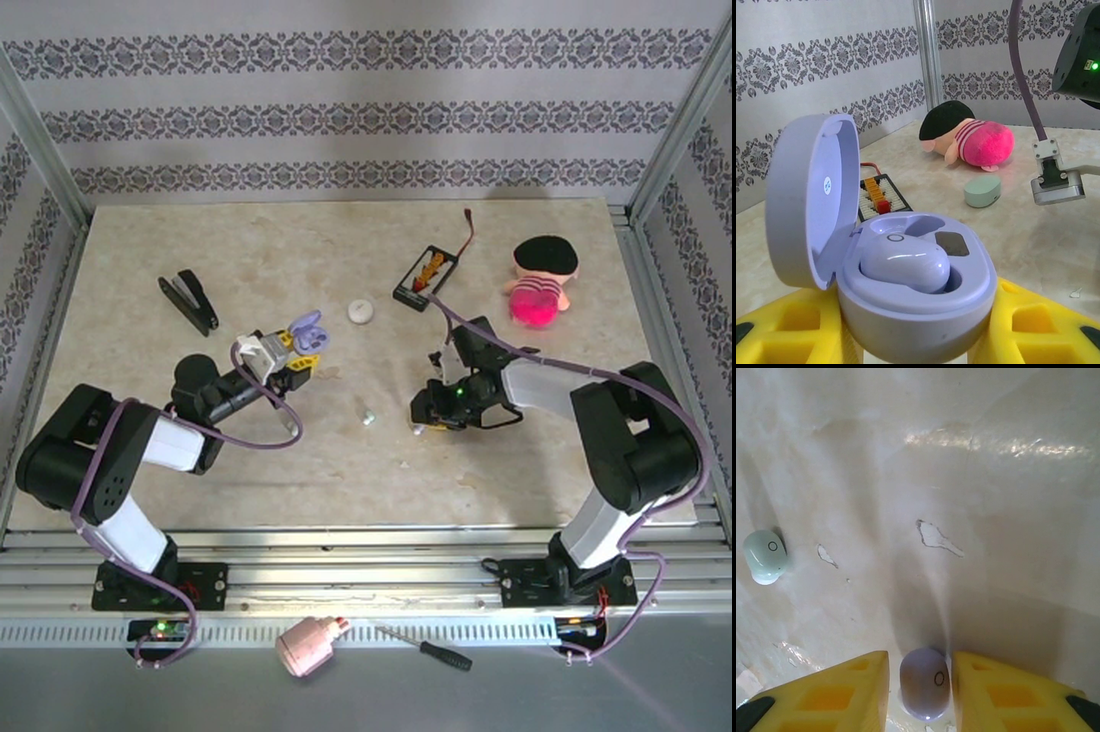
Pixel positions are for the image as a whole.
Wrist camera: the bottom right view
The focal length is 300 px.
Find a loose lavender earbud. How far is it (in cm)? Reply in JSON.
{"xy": [924, 690], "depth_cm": 8.6}
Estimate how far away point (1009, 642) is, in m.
0.081
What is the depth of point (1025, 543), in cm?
7.1
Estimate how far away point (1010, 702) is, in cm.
7.0
